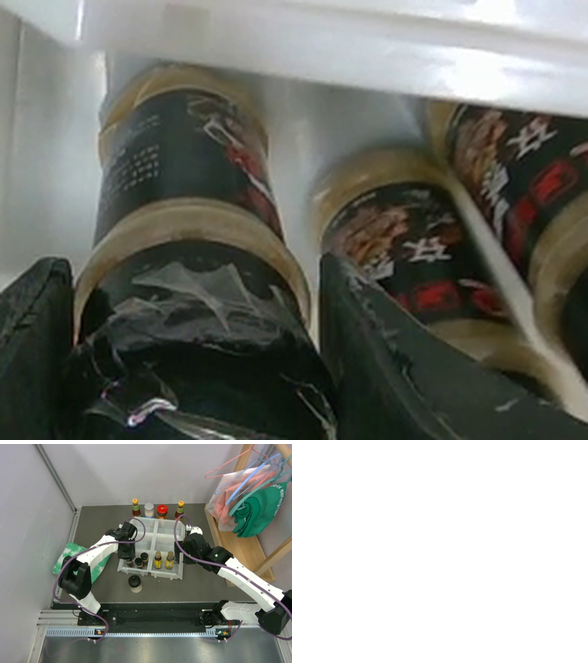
Please estimate how far the black-capped spice jar located at column 190, row 411 lies from the surface at column 128, row 181. (in inches)
=> 2.1in.
How far from the camera would you say the black-capped spice jar located at column 190, row 411 is, in inches?
=> 4.7in.
How far away from the viewer does the surface at column 239, row 217 sit, in inches?
=> 5.7in.
From the camera, how far is the surface at column 305, row 123, in inches?
=> 8.6in.
In this image, which is closer: the surface at column 128, row 181 or the surface at column 208, row 28?
=> The surface at column 208, row 28.
How far is the surface at column 68, row 37 from where the picture was taken, in inches?
=> 4.8in.
At what distance from the camera does the surface at column 473, row 110 appear, in inches?
=> 7.8in.
Camera-to-surface at column 305, row 217 range, in inches?
=> 9.3in.
